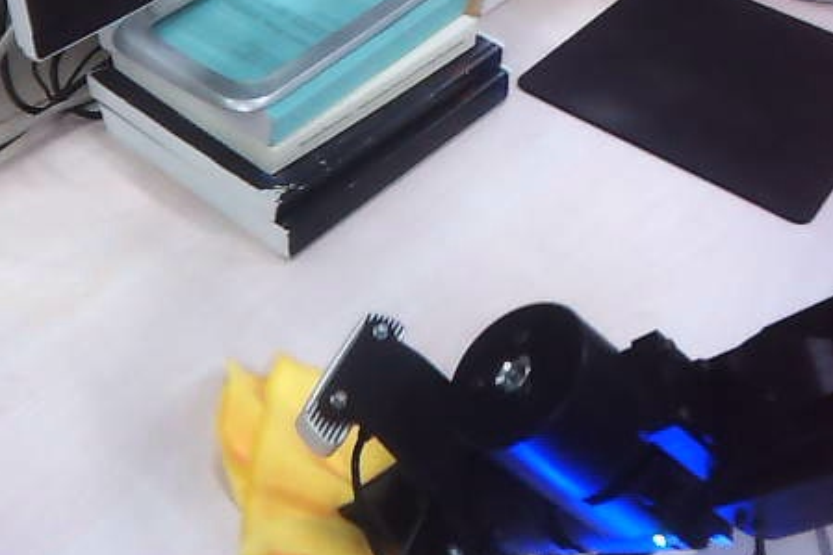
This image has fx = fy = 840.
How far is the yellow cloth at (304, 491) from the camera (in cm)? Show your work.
Real size ≈ 6.4 cm
Edges: (241, 510), (350, 478)
Size in the image = √((350 − 241)² + (510 − 478)²) = 114 px
Depth = focal length × real size / size in the image = 840 × 6.4 / 114 = 47.2 cm
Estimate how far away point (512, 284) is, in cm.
61.8
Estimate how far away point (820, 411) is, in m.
0.278
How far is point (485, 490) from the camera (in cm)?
36.3
